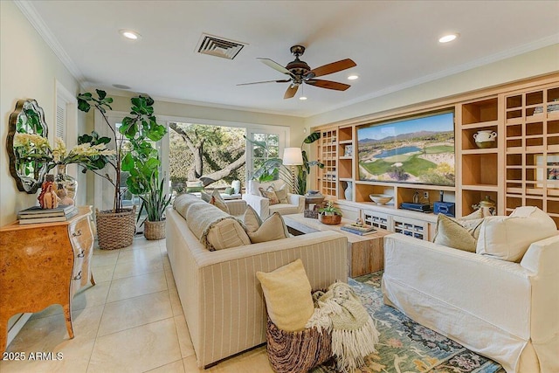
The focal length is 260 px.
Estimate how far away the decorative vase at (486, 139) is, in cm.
322.1
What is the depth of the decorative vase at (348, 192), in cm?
526.6
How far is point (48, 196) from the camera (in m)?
1.958
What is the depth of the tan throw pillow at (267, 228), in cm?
190.6
